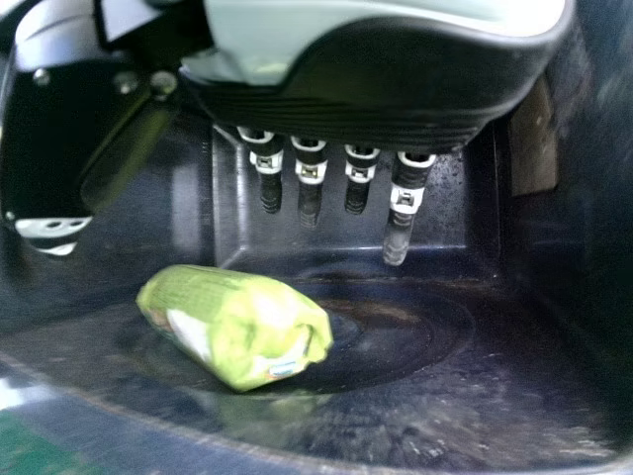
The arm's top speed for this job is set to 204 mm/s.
The spot at pixel (30, 269) or the spot at pixel (589, 429): which one is farther away from the camera? spot at pixel (30, 269)
Is the spot at pixel (157, 182) more in the foreground than the spot at pixel (255, 212)? Reply YES or NO. YES
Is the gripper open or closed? The gripper is open.
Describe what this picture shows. A robot hand with black and white fingers hangs over a green packet lying on a dark, worn surface inside a dark box-like space.
Give me the depth of the spot seen at (514, 397). I need it in inches. Digits only. 4.6
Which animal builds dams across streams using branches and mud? The beaver
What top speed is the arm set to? 204 mm/s
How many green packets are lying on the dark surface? There is one green packet.
